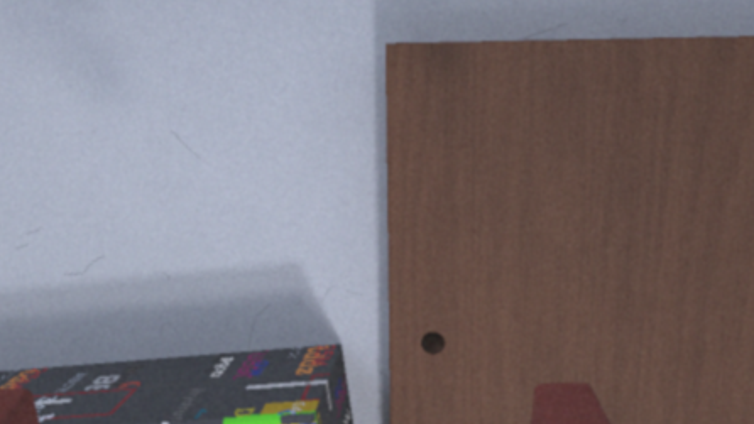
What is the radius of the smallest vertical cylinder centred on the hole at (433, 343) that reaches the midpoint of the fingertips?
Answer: 1.2 inches.
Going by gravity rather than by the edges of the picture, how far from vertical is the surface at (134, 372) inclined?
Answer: 0 deg.
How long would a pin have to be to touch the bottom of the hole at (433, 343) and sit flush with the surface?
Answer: 0.5 inches.
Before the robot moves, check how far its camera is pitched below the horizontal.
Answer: 76 deg.
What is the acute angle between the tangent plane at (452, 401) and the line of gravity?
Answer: 90 deg.
